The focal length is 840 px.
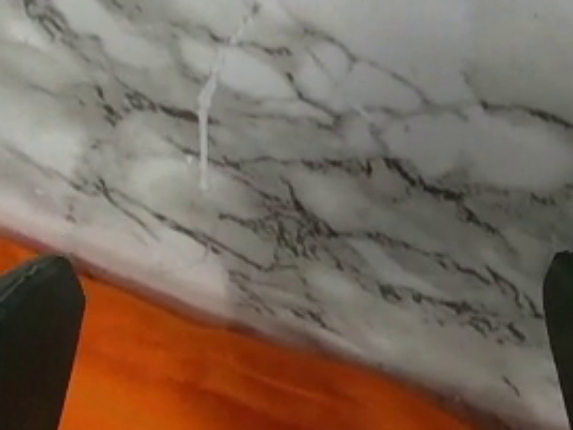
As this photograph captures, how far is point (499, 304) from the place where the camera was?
0.158 m

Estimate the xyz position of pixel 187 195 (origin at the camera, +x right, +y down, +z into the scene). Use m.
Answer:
(-0.021, -0.004, 0.180)

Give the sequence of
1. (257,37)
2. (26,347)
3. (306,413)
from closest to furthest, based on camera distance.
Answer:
(26,347), (257,37), (306,413)

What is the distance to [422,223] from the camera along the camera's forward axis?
158mm

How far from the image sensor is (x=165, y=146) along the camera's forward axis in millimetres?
176

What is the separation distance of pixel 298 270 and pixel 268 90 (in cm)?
4.0

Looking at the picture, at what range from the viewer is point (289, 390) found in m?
0.176

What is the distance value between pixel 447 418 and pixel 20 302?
0.294 ft

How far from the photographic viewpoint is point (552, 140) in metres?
0.138

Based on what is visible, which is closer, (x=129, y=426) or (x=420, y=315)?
(x=420, y=315)

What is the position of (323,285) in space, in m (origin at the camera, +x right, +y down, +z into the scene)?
(0.008, 0.014, 0.175)

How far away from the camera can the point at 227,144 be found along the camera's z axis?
6.66 inches

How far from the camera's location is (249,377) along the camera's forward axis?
0.180 metres

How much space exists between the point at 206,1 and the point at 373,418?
0.088 m

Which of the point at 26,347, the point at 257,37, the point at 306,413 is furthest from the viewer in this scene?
the point at 306,413

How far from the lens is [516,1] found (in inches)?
5.13

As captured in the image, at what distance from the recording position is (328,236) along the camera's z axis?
0.553 ft

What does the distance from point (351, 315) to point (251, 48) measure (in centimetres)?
5.9

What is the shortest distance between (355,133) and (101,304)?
77 mm

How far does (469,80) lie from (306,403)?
7.5 cm

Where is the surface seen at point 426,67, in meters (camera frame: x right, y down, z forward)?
(0.024, -0.026, 0.142)

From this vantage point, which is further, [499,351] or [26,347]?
[499,351]

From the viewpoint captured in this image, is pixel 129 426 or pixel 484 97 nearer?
pixel 484 97
